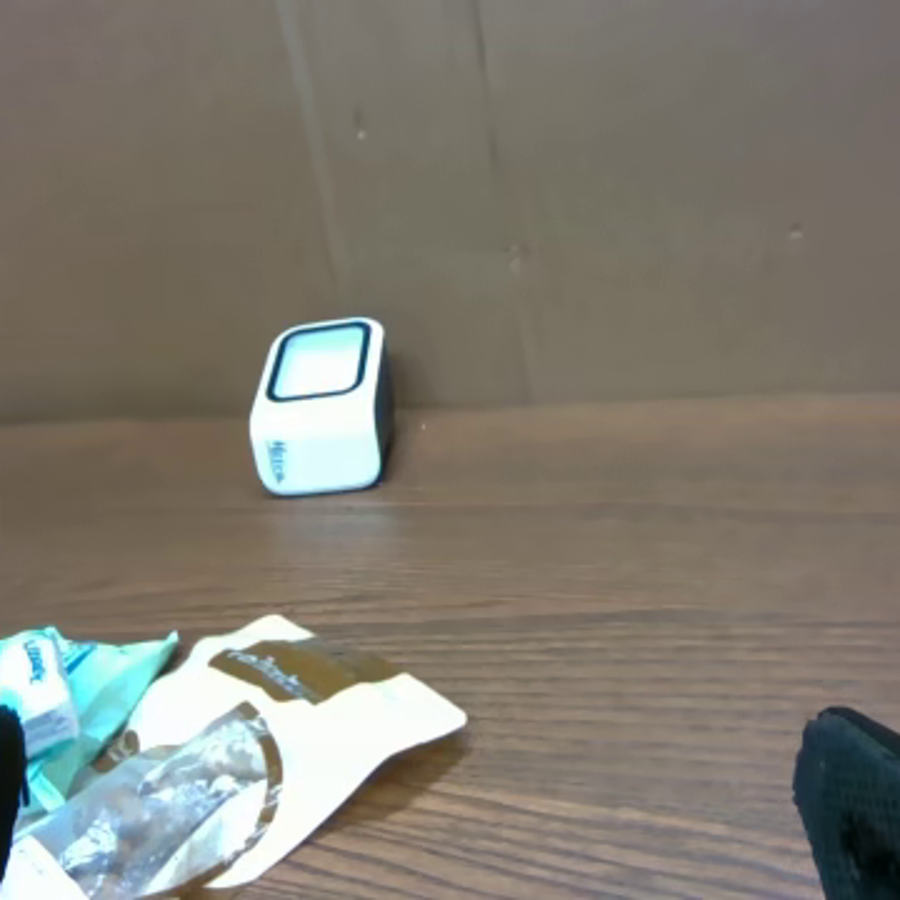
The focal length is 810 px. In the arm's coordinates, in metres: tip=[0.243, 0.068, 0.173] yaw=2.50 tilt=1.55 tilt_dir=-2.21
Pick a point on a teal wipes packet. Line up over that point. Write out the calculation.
Teal wipes packet: at (36, 666)
Where the gripper would land: below the image
Gap right in the image ≈ -0.182 m
Gap up in the image ≈ 0.189 m
Image right, in the arm's axes = (cos(yaw), sin(yaw)) = (cos(2.50), sin(2.50)) = (-0.801, 0.598)
Image up, in the arm's axes = (-sin(yaw), cos(yaw)) = (-0.598, -0.801)
Move = gap right × image right + gap up × image up = -0.182 × (-0.801, 0.598) + 0.189 × (-0.598, -0.801) = (0.033, -0.260) m
New position = tip + move = (0.243, 0.068) + (0.033, -0.260) = (0.276, -0.192) m
Distance to move = √(0.033² + (-0.260)²) = 0.262 m
Lined up to begin with (within 0.02 m)? 0.262 ≥ 0.02, so no
